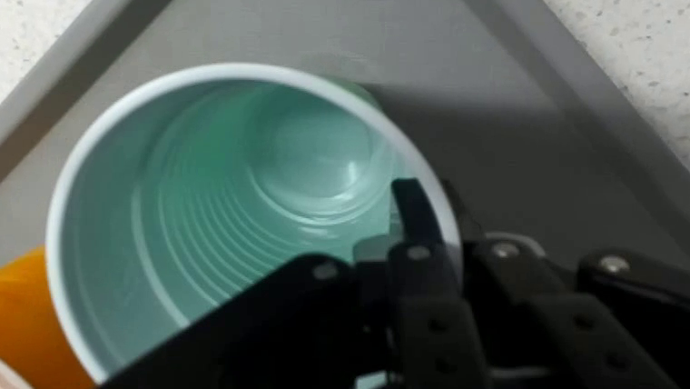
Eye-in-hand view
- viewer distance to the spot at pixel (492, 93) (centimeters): 27
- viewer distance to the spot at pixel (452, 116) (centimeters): 27
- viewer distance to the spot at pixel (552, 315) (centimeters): 10
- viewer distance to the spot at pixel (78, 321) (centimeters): 16
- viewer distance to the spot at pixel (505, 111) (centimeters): 27
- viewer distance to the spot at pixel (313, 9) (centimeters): 26
